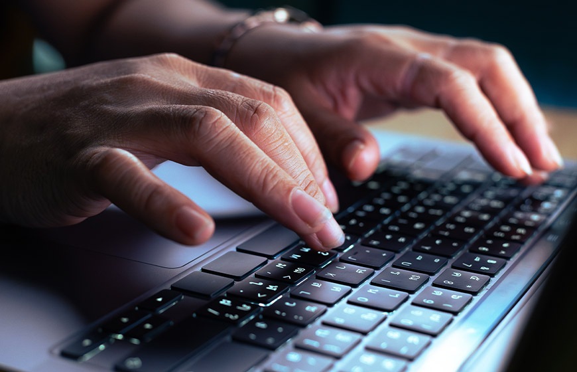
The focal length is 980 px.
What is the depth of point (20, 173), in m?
0.336
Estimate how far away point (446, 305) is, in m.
0.287
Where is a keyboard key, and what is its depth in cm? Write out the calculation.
Position in the image: (265, 333)
Edges: (232, 334), (298, 331)
Size in the image = sqrt((298 - 232)**2 + (334 - 331)**2) = 66 px
True size ~ 1.8 cm
Distance = focal length * true size / size in the image = 980 * 1.8 / 66 = 26.7 cm
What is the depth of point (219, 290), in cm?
29.3
